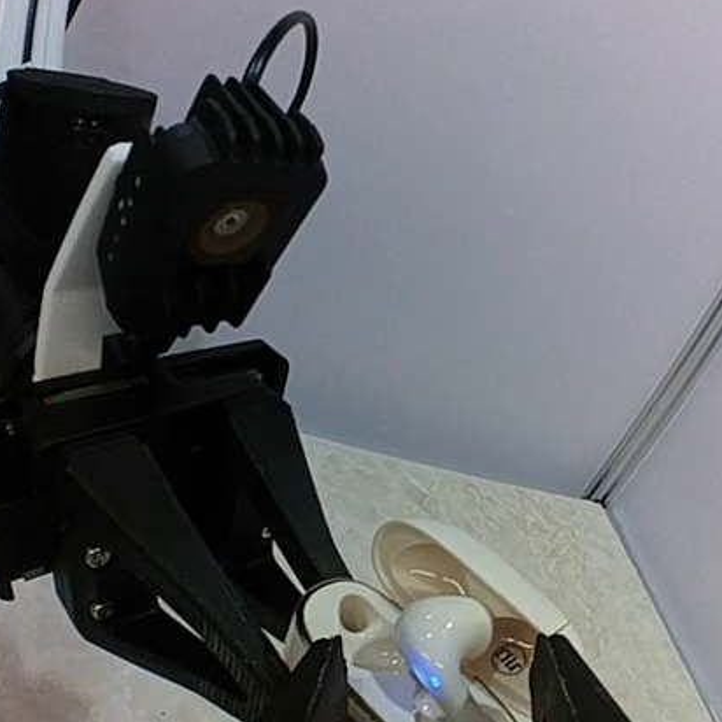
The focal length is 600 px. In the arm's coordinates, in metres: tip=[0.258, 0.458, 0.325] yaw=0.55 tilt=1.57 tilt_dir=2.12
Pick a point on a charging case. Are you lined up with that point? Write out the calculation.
Charging case: pixel (423, 559)
Where the gripper would land if lowered straight down: (438, 664)
Gap right in the picture ~ -0.004 m
Gap up in the picture ~ 0.025 m
Picture right, in the arm's axes = (cos(yaw), sin(yaw)) = (cos(0.55), sin(0.55)) = (0.853, 0.523)
Picture up, in the arm's axes = (-sin(yaw), cos(yaw)) = (-0.523, 0.853)
Move = gap right * picture right + gap up * picture up = -0.004 * (0.853, 0.523) + 0.025 * (-0.523, 0.853) = (-0.016, 0.019) m
New position = tip + move = (0.258, 0.458) + (-0.016, 0.019) = (0.242, 0.477) m
Length of the move = sqrt((-0.016)**2 + 0.019**2) = 0.025 m
Lined up (within 0.02 m)? 0.025 >= 0.02, so no
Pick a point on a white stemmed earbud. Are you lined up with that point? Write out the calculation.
White stemmed earbud: pixel (442, 631)
Where the gripper would land if lowered straight down: (438, 664)
Gap right in the picture ~ -0.001 m
Gap up in the picture ~ 0.006 m
Picture right, in the arm's axes = (cos(yaw), sin(yaw)) = (cos(0.55), sin(0.55)) = (0.853, 0.523)
Picture up, in the arm's axes = (-sin(yaw), cos(yaw)) = (-0.523, 0.853)
Move = gap right * picture right + gap up * picture up = -0.001 * (0.853, 0.523) + 0.006 * (-0.523, 0.853) = (-0.004, 0.005) m
New position = tip + move = (0.258, 0.458) + (-0.004, 0.005) = (0.254, 0.463) m
Length of the move = sqrt((-0.004)**2 + 0.005**2) = 0.006 m
Lined up (within 0.02 m)? 0.006 < 0.02, so yes
